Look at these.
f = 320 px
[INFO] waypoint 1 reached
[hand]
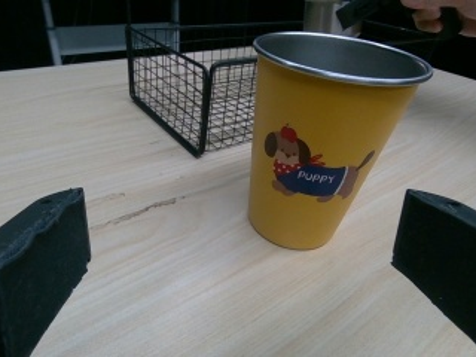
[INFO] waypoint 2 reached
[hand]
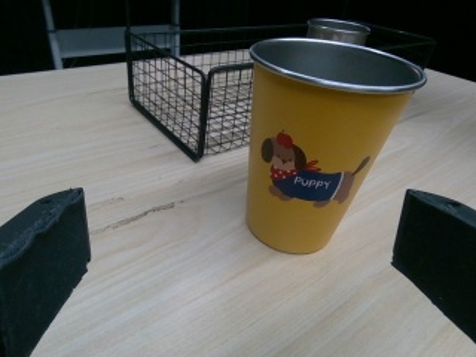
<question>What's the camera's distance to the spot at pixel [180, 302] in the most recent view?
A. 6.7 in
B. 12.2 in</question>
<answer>A</answer>
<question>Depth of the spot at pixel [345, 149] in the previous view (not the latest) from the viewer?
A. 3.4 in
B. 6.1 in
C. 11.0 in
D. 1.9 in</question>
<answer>B</answer>
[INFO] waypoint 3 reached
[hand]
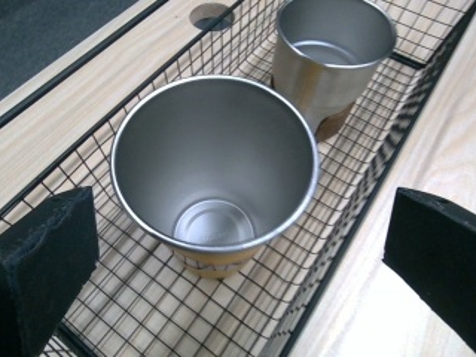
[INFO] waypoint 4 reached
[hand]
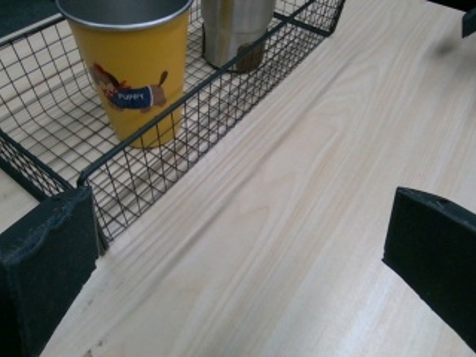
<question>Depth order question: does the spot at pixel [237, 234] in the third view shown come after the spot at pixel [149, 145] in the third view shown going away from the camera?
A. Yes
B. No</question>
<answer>A</answer>
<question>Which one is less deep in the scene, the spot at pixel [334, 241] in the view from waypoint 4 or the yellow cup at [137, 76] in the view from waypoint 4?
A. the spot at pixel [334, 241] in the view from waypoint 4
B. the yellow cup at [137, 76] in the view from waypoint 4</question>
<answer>B</answer>
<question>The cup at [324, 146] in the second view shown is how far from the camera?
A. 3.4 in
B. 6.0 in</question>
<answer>B</answer>
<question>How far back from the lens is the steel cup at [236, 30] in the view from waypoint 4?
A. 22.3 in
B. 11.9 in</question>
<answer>B</answer>
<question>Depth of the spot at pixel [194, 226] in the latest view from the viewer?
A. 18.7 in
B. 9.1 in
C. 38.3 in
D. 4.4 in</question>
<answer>B</answer>
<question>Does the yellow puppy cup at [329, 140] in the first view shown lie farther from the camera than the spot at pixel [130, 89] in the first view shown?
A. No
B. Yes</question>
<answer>A</answer>
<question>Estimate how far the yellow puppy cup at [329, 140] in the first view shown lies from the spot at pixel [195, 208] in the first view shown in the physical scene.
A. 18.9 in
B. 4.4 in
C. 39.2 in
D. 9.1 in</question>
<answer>B</answer>
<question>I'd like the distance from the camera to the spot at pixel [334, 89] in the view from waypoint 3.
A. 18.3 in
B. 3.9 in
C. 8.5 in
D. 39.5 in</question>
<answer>C</answer>
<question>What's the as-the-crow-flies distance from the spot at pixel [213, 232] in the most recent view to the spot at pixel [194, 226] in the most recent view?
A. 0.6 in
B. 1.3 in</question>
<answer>A</answer>
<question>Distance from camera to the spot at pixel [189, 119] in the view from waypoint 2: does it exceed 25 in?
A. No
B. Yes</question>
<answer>A</answer>
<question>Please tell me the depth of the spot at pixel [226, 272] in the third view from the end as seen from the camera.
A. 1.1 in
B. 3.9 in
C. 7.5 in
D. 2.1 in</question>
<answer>C</answer>
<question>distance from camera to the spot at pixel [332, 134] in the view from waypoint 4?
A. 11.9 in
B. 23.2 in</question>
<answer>A</answer>
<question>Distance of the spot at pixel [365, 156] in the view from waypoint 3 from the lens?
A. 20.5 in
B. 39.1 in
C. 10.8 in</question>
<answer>C</answer>
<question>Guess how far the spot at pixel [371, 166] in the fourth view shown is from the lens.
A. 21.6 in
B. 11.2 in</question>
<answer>B</answer>
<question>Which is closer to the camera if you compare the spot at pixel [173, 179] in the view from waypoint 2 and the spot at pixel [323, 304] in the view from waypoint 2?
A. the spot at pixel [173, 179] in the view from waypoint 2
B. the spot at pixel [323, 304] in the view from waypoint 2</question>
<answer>B</answer>
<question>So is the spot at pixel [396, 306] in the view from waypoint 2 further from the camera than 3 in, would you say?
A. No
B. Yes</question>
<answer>B</answer>
